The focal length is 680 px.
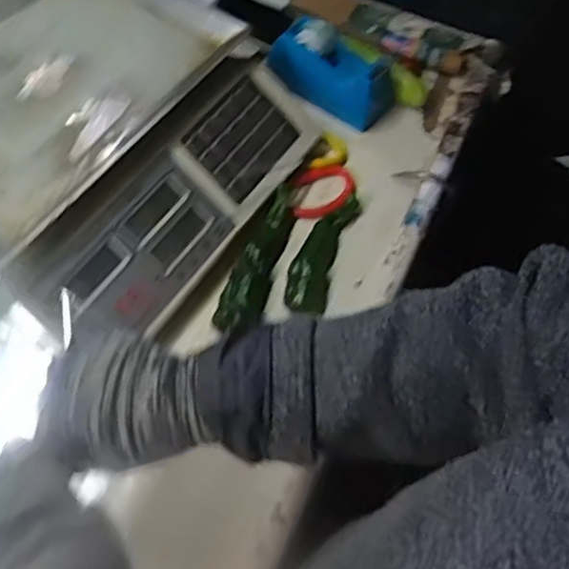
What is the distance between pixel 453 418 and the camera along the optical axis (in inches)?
16.55

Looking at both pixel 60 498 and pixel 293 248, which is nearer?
pixel 60 498

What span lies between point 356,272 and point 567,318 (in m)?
0.310

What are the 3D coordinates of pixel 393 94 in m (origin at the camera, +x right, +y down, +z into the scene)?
(0.119, -0.211, 0.735)

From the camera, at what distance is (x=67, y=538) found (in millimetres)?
367

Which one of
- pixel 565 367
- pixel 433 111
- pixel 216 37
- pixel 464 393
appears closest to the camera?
pixel 565 367

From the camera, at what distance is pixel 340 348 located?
1.386 feet

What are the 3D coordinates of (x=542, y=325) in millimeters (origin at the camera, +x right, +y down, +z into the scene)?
(133, 18, 377)

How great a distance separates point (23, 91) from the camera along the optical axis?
2.019 ft

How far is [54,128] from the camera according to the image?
1.980 ft

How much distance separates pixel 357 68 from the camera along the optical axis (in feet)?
2.377

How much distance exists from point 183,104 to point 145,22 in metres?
0.114

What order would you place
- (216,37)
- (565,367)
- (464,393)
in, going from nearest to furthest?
(565,367)
(464,393)
(216,37)

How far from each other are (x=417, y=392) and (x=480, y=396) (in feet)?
0.112

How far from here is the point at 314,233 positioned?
674mm

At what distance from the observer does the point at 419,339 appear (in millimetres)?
414

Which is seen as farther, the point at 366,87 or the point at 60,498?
the point at 366,87

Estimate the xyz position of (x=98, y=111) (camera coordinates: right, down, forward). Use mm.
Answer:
(-175, -163, 609)

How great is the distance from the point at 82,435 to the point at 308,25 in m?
0.505

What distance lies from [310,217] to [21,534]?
1.395ft

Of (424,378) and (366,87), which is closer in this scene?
(424,378)

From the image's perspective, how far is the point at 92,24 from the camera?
0.653 meters

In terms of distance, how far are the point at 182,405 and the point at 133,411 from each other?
0.029 meters
